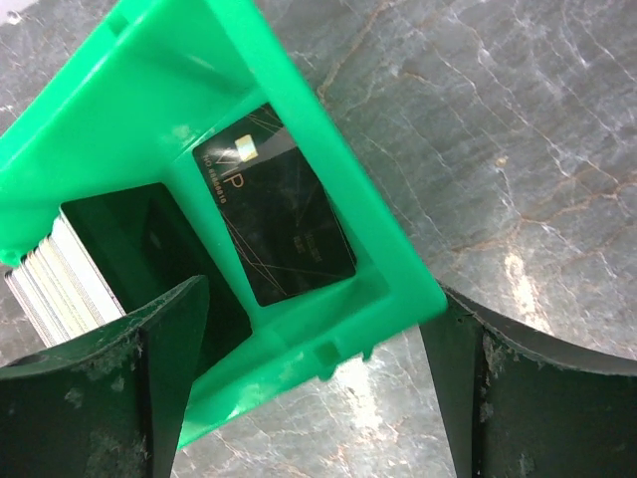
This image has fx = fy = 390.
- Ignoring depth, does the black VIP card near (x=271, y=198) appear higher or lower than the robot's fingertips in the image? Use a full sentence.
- In the image, the black VIP card near (x=271, y=198) appears higher than the robot's fingertips.
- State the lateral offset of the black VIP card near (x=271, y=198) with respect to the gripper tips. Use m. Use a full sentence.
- To be in line with the black VIP card near (x=271, y=198), the fingertips should slide 0.02 metres to the left.
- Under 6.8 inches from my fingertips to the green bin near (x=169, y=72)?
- Yep
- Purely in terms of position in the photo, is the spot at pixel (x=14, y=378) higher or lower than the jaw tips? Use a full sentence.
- The spot at pixel (x=14, y=378) is lower in the photo.
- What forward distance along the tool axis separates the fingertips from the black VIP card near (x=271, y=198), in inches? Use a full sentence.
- Looking down the gripper's axis, the fingertips are behind the black VIP card near (x=271, y=198) by 2 inches.
